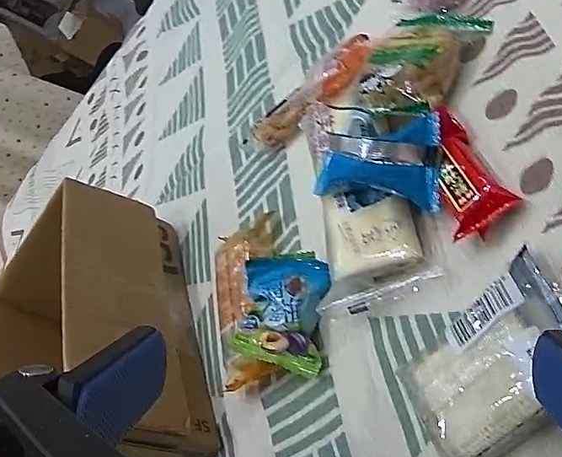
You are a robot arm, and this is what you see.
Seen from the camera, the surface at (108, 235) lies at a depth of 15.8 in.
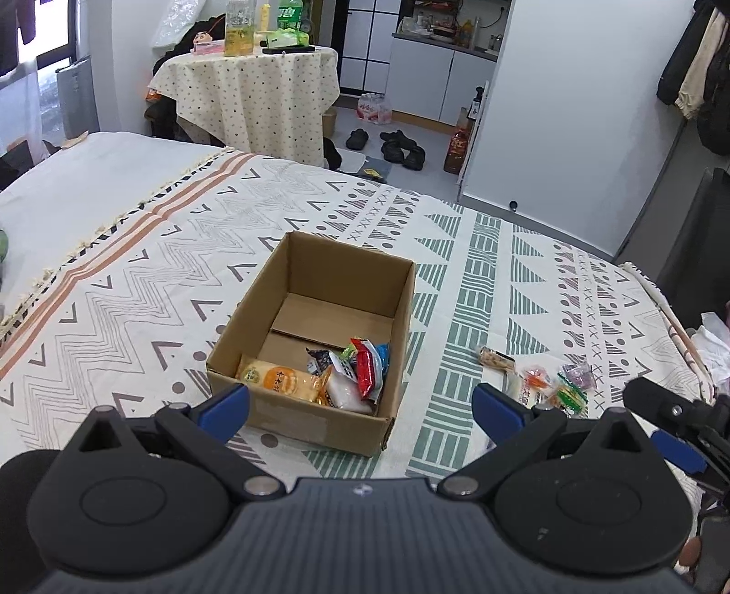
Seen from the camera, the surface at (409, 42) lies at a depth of 78.5 in.
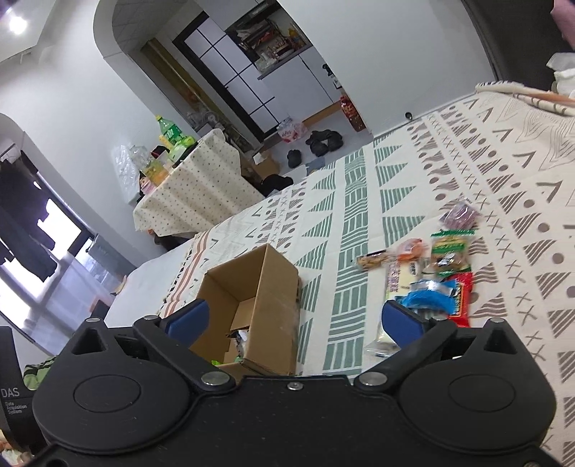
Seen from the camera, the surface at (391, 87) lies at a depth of 50.0 in.
